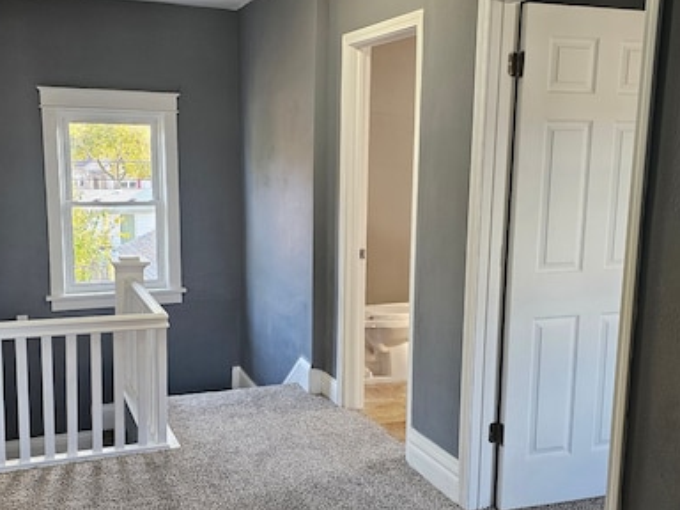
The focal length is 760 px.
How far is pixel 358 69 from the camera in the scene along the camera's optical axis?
3950 mm

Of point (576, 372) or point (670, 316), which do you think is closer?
point (670, 316)

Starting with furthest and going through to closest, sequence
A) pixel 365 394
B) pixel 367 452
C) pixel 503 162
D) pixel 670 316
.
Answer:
pixel 365 394 → pixel 367 452 → pixel 503 162 → pixel 670 316

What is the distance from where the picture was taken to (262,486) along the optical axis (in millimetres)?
3196

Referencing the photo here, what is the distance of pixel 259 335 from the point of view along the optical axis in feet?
17.6

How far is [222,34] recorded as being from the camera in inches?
217

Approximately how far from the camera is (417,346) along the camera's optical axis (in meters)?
3.40

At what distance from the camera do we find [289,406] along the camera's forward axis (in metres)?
4.19

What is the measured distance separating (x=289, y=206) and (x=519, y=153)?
80.9 inches

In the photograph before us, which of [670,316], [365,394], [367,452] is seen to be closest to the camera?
[670,316]

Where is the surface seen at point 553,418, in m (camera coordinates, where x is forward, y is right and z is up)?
(3.03, 0.85, -0.66)

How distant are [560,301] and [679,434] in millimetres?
970

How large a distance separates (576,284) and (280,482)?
58.6 inches

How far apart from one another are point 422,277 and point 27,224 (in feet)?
10.3

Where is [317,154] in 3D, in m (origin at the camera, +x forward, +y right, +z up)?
(4.21, -0.12, 0.55)

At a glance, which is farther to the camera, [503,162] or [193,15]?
[193,15]

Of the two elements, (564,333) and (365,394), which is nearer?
(564,333)

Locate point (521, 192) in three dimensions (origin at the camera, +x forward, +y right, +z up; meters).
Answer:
(2.85, 0.67, 0.23)

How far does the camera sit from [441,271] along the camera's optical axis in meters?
3.20

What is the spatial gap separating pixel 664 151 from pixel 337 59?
7.63 feet

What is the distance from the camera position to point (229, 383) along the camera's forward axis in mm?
5848

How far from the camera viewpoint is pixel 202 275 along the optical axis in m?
5.69

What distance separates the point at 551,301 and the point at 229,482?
1547mm
